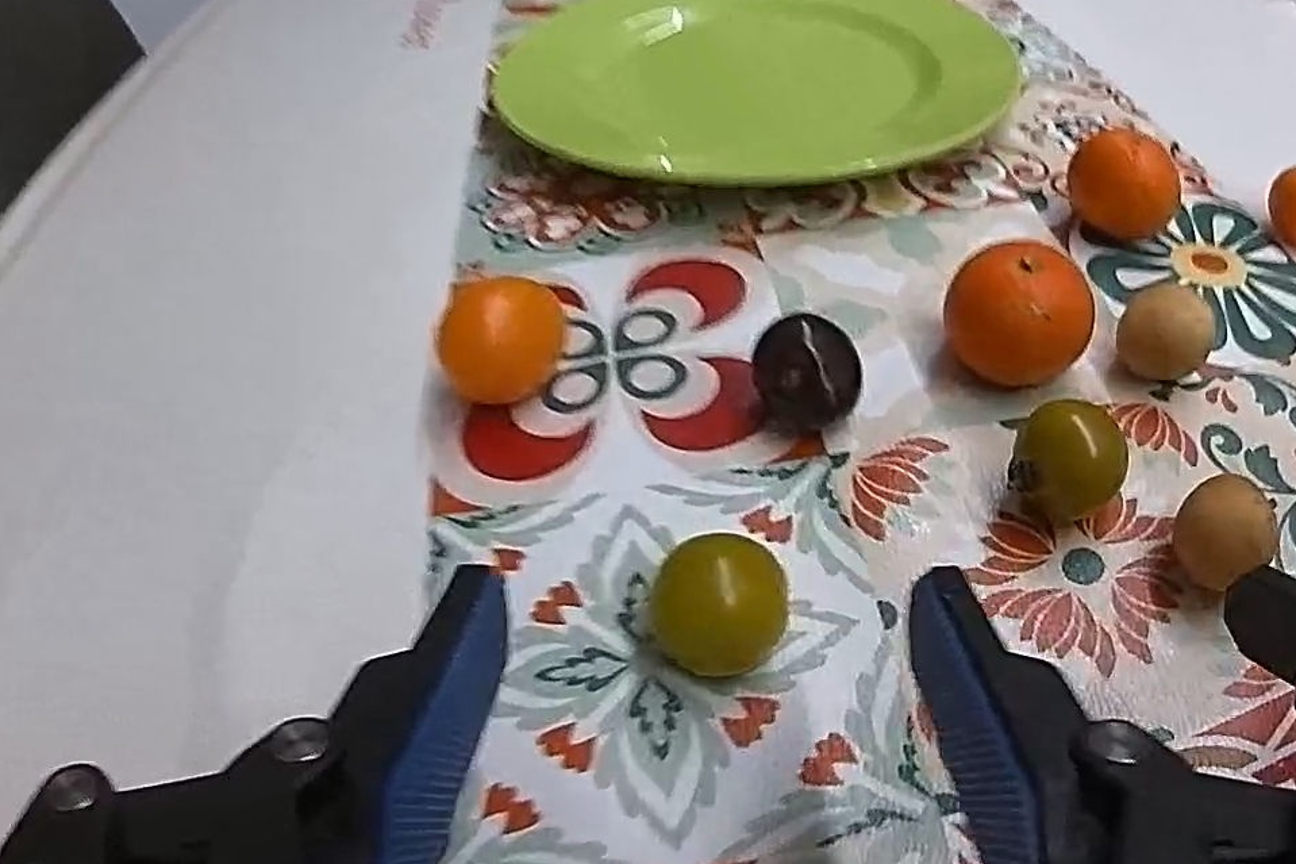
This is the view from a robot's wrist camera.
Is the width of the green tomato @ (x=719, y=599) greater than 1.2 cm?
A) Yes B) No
A
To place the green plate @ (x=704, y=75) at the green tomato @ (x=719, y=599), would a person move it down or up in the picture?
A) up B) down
B
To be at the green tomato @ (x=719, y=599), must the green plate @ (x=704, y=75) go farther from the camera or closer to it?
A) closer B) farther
A
